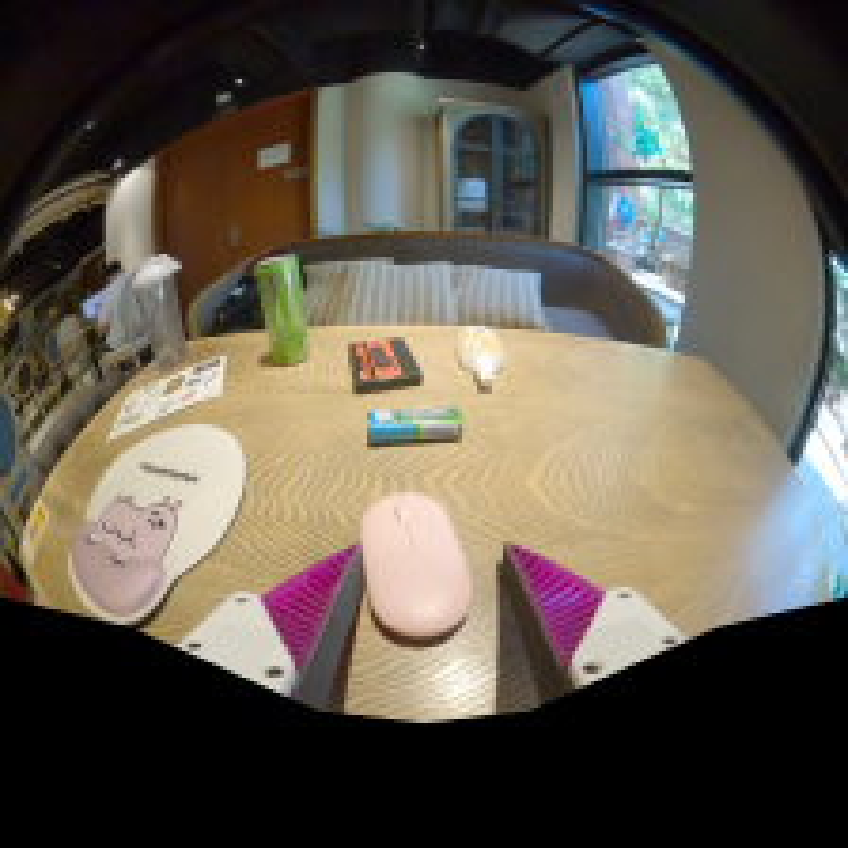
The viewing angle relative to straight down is 54 deg.
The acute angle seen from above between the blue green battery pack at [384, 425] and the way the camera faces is 88 deg.
